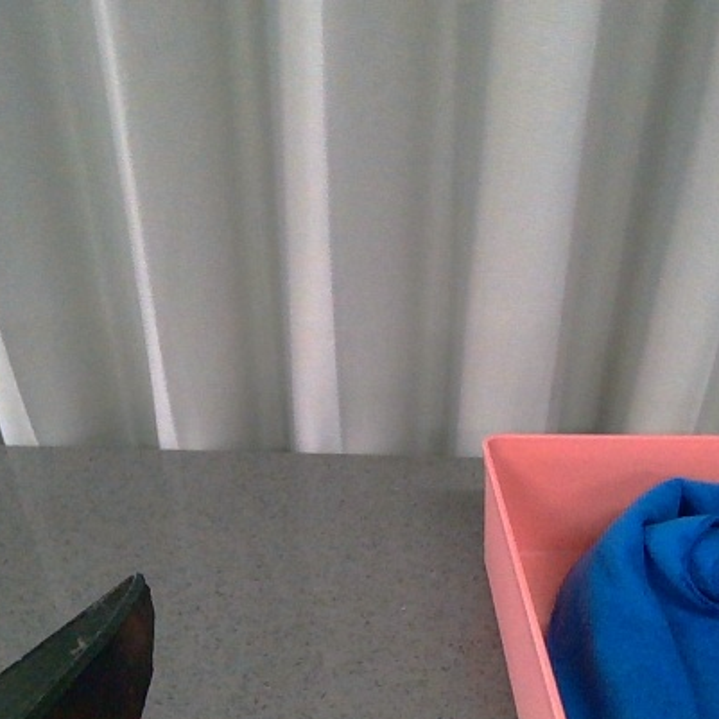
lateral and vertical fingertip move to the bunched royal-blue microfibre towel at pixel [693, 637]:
0.18 m to the right and 0.24 m down
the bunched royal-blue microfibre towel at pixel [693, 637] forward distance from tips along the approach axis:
0.23 m
